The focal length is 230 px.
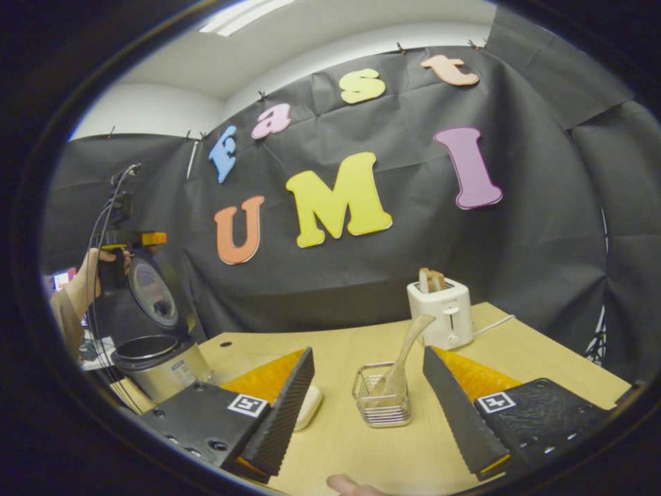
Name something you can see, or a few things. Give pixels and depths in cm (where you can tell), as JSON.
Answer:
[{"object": "white toaster", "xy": [441, 313], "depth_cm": 41.3}, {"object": "bench", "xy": [531, 358], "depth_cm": 25.3}, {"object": "wire chopstick holder", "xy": [383, 403]}, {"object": "wooden spoon", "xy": [403, 355]}, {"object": "rice cooker", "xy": [155, 344]}]

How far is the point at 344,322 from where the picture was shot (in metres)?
0.754

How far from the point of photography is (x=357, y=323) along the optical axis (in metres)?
0.738

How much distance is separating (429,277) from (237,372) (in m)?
0.610

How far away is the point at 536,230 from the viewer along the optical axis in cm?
47.6

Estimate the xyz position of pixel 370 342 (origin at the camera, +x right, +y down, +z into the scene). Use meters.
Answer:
(0.108, 0.302, 0.588)

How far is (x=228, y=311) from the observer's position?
98.3 cm

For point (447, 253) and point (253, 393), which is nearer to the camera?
point (253, 393)

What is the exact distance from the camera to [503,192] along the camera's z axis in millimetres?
519

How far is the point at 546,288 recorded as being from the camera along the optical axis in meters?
0.454

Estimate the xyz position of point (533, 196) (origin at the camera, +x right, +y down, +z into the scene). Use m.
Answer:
(0.607, -0.205, 0.472)

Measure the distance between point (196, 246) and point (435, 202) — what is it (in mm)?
1109

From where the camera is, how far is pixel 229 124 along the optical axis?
1120mm

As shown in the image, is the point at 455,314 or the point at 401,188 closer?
the point at 455,314

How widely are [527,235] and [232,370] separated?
1.006 m

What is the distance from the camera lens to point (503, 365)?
27.9cm

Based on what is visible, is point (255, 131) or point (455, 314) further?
point (255, 131)

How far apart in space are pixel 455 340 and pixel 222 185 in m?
1.222
